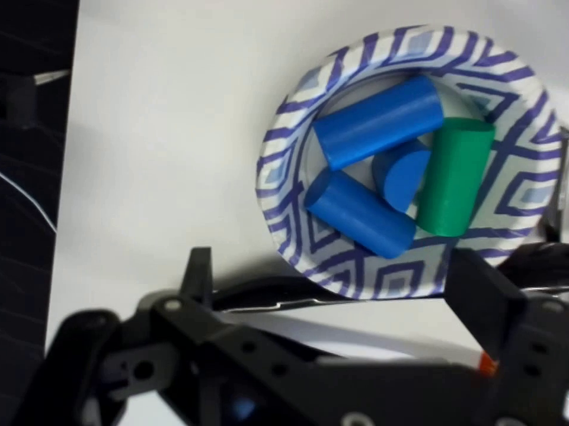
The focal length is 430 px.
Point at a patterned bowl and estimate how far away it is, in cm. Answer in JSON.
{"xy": [527, 191], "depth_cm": 22.9}
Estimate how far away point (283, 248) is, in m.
0.23
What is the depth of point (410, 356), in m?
0.32
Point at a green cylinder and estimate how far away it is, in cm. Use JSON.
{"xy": [457, 177], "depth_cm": 23.3}
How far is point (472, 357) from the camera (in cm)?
31.4
